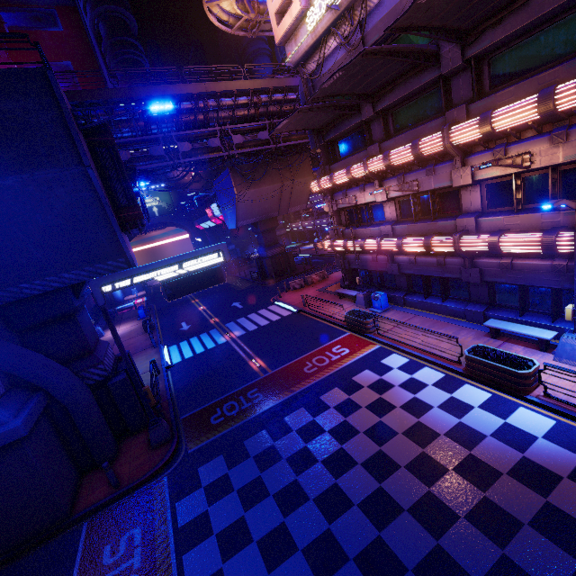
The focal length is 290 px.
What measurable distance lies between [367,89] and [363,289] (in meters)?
11.9

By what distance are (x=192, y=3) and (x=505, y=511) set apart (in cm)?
9837

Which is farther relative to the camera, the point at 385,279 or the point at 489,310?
the point at 385,279

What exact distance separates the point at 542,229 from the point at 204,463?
15722 mm

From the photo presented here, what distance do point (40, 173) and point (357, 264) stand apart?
16891mm

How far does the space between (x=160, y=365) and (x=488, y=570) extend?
18955 mm

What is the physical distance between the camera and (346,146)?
19.7 metres

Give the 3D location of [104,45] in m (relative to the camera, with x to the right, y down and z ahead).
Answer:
(-30.11, -39.87, 47.34)

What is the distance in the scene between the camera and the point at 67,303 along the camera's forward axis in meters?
12.0

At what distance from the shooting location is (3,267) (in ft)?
32.6

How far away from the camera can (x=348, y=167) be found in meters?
18.0

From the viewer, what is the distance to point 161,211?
5606 cm

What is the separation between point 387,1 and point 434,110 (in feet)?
17.6

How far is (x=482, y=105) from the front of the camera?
454 inches

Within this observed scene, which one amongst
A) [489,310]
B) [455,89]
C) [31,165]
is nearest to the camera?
[31,165]

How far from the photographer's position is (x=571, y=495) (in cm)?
690

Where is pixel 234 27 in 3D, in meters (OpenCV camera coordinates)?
(-4.65, -22.62, 25.00)

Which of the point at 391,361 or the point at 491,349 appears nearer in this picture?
the point at 491,349

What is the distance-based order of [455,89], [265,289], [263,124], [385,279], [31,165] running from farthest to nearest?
[265,289] > [263,124] > [385,279] > [455,89] > [31,165]

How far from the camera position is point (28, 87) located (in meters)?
8.05

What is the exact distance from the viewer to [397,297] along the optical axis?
19.2 meters

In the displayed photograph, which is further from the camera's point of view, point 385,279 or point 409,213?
point 385,279

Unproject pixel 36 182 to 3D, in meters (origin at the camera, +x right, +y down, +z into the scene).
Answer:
(-7.42, -3.12, 8.49)
